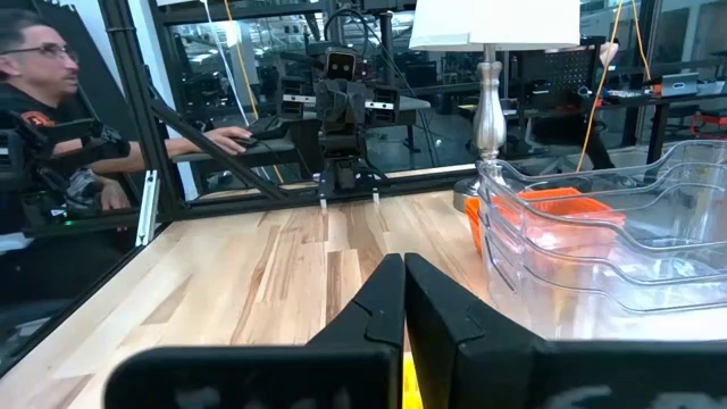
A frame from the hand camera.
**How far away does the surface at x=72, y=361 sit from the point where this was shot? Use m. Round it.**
roughly 0.37 meters

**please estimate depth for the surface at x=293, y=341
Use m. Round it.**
roughly 0.37 meters

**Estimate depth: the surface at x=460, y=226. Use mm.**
roughly 586 millimeters

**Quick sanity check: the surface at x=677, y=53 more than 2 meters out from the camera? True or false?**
true

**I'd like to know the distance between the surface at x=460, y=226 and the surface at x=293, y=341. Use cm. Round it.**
roughly 33 centimeters

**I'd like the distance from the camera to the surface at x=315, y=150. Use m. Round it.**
roughly 1.14 meters

